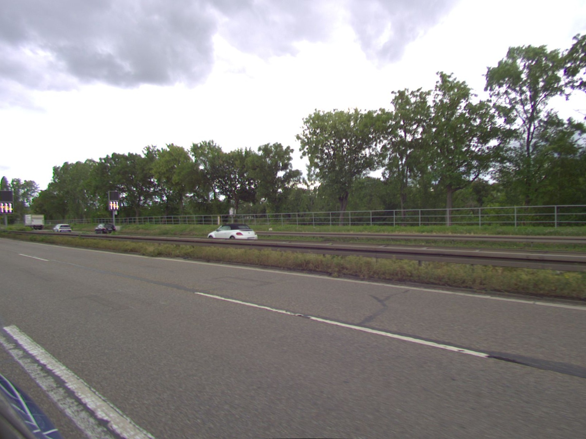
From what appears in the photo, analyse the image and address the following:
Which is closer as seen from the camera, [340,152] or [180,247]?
[180,247]

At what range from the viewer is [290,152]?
40.1 metres

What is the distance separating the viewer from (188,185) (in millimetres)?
54091

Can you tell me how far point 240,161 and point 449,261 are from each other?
39.5 m

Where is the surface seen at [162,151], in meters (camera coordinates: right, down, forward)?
(-20.71, -10.56, 59.34)

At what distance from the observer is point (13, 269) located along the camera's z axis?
43.6ft

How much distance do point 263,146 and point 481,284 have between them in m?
34.4

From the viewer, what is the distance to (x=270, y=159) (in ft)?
131

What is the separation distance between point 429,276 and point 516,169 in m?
21.5

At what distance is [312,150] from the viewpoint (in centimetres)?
3396

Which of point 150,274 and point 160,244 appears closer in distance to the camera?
point 150,274

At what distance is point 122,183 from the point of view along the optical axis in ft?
213

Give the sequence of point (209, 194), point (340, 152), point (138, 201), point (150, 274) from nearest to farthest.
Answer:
point (150, 274) < point (340, 152) < point (209, 194) < point (138, 201)

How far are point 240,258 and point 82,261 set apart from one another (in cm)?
733

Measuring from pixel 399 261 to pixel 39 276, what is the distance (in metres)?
10.5

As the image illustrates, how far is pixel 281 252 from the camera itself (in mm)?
12144

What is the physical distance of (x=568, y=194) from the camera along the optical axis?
2624cm

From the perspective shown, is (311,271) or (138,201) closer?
(311,271)

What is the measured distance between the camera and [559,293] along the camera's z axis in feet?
21.4

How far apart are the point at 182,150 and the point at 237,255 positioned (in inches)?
1928

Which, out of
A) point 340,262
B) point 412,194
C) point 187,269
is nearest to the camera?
point 340,262

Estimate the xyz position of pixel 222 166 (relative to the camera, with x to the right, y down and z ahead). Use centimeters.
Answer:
(-887, -647, 4652)

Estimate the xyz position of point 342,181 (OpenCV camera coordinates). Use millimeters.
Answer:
(4585, -3400, 33057)
